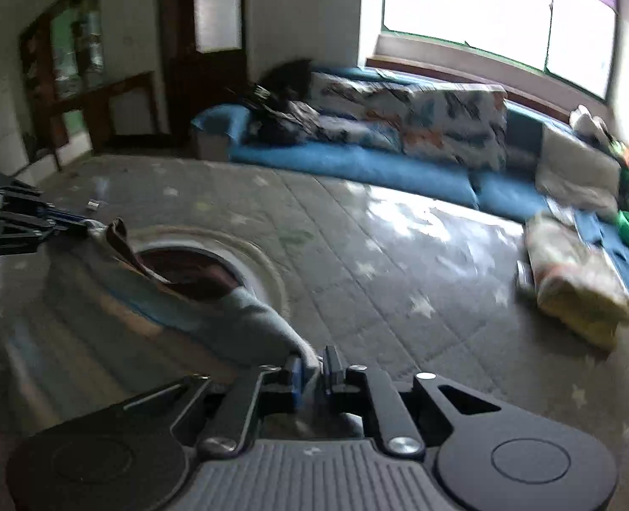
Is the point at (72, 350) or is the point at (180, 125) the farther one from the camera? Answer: The point at (180, 125)
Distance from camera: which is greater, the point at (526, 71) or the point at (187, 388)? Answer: The point at (526, 71)
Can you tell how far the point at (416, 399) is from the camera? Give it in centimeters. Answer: 7.7cm
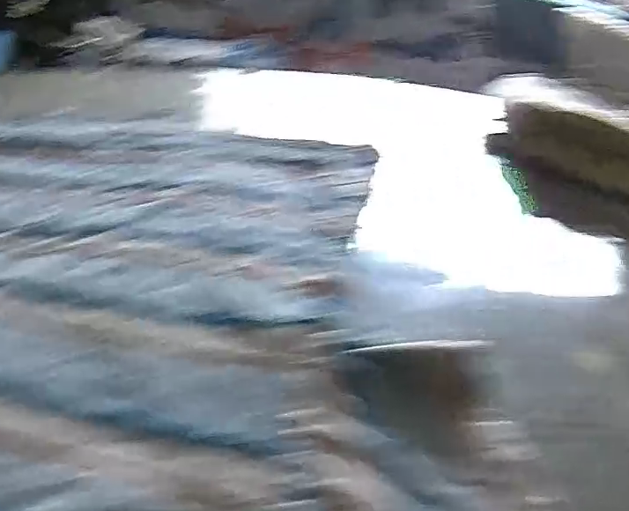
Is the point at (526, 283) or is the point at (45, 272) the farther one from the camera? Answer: The point at (526, 283)
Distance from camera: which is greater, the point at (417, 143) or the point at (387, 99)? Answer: The point at (387, 99)
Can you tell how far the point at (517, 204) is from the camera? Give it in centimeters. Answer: 44.3cm
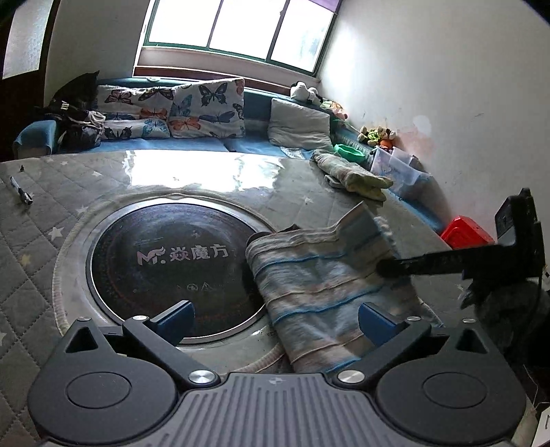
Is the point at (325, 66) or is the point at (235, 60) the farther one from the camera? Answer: The point at (325, 66)
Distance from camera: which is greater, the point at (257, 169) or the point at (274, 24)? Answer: The point at (274, 24)
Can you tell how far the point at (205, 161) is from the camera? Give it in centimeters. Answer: 50.6cm
